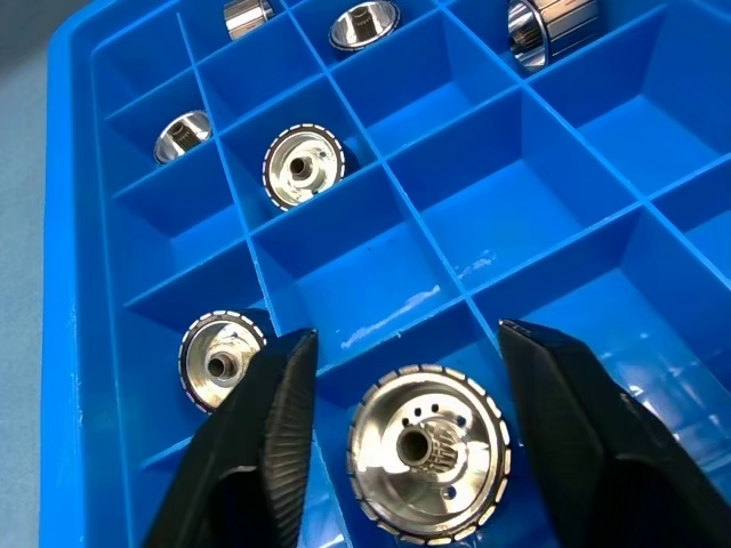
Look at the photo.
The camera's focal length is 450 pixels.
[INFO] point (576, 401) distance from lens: 6.9 cm
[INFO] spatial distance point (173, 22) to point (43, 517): 22.2 cm
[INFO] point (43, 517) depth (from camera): 10.4 cm
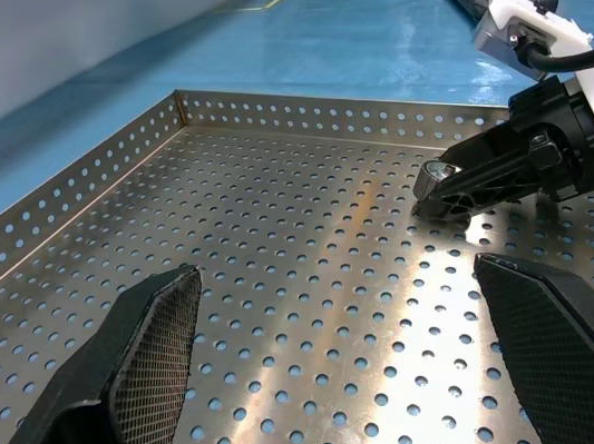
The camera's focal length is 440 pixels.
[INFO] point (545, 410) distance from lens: 7.7 cm
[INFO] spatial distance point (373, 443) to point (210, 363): 8.6 cm
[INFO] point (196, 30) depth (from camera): 70.0 cm
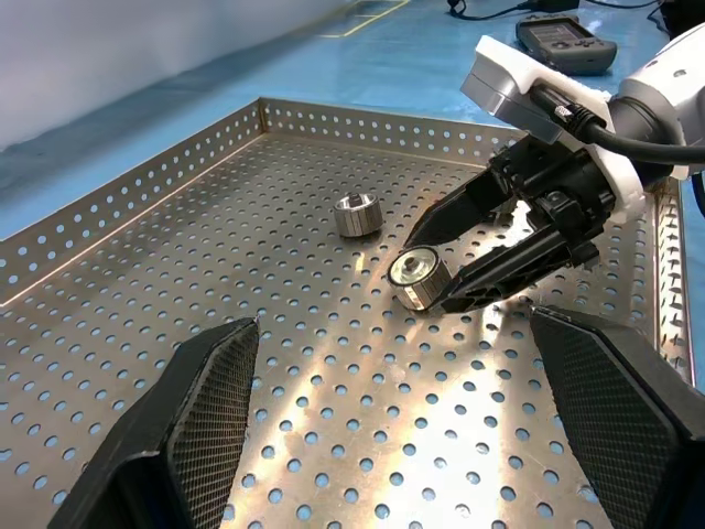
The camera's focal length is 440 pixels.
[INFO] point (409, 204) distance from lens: 33.8 cm
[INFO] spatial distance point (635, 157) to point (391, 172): 23.4 cm
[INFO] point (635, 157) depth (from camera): 16.1 cm
